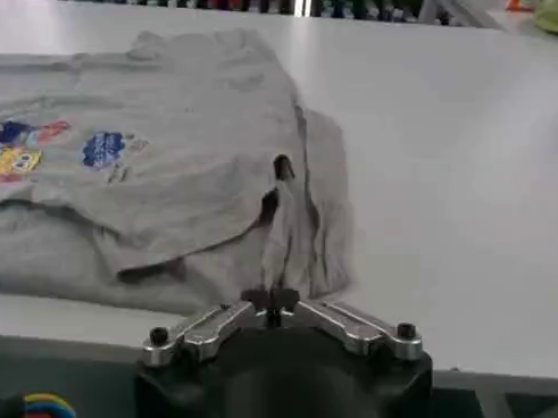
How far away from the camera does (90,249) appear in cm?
26.1

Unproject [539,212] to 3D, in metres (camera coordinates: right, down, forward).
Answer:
(0.222, 0.003, 0.330)

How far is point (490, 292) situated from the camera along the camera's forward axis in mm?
267

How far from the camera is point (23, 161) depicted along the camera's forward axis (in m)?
0.32

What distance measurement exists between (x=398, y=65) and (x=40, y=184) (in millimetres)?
464

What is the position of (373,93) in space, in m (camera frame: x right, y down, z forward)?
(0.113, -0.139, 0.462)

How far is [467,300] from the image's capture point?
26.1cm

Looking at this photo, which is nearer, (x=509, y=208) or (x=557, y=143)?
(x=509, y=208)

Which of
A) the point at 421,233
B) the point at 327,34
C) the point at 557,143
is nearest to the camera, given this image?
the point at 421,233

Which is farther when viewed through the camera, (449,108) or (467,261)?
(449,108)

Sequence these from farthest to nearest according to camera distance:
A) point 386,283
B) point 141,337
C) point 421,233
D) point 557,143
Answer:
point 557,143 → point 421,233 → point 386,283 → point 141,337

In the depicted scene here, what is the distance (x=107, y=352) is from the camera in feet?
0.74

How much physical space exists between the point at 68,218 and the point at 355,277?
0.22 meters

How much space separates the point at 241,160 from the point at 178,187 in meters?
0.06

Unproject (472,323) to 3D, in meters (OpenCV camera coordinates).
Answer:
(0.125, 0.074, 0.249)

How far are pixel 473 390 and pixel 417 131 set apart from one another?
26.5 centimetres

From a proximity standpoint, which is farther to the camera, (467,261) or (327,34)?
(327,34)

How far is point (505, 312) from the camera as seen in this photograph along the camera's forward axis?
25.6cm

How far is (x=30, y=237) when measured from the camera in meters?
0.26

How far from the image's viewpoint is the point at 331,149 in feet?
1.20

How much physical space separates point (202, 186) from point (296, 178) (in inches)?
3.13

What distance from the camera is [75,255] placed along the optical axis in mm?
258

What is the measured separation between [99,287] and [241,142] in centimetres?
18.2
